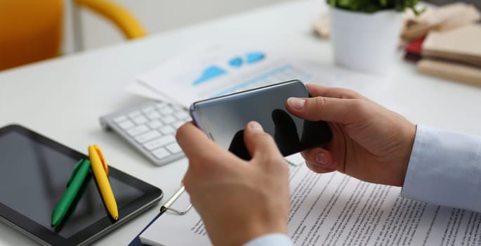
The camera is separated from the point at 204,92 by 47.8 in.
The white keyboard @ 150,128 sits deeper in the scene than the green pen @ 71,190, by 6.9 in.
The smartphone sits 36.6 in from the camera.
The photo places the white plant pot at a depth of 50.1 in.
